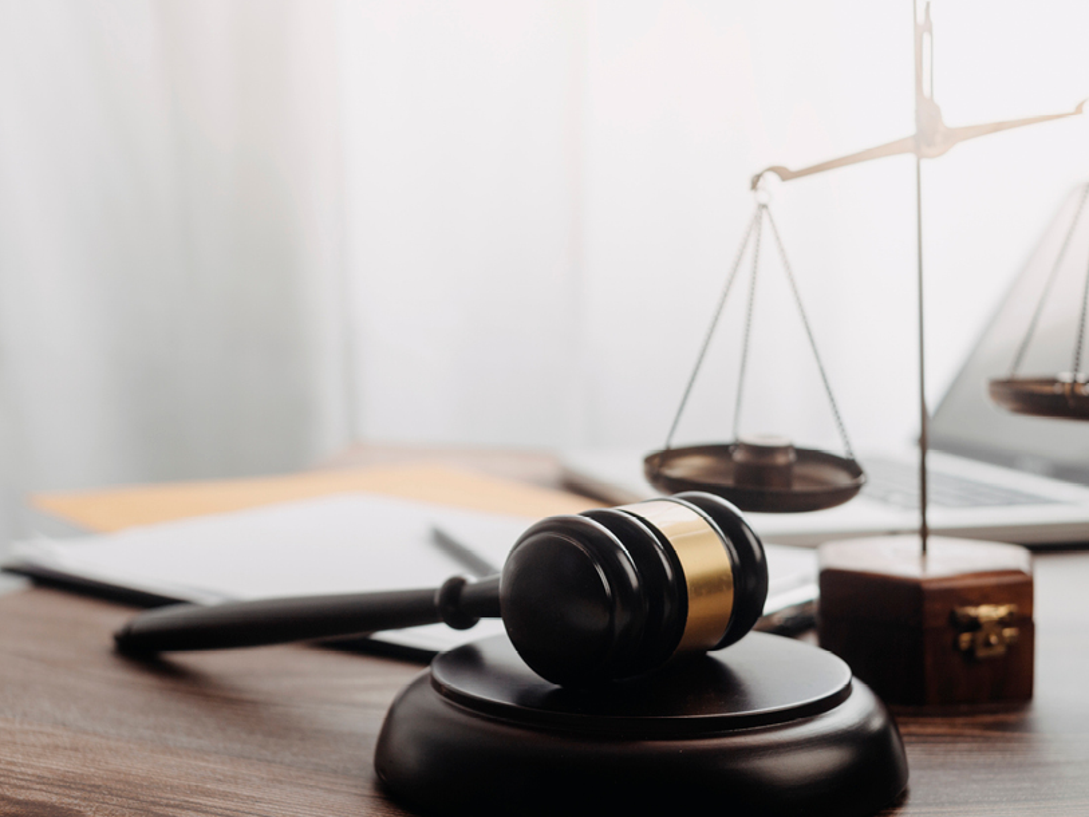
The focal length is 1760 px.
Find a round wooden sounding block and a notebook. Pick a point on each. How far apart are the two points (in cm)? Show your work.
Round wooden sounding block: pixel (642, 749), depth ~ 45.1 cm
Notebook: pixel (322, 557), depth ~ 70.8 cm
Difference across the image ~ 12.7 cm
Depth difference = 70.8 - 45.1 = 25.7 cm
Straight-line distance = sqrt(difference across the image**2 + depth difference**2) = sqrt(12.7**2 + 25.7**2) = 28.7 cm
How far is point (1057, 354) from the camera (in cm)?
95.9
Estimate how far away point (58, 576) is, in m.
0.692
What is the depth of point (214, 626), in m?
0.569
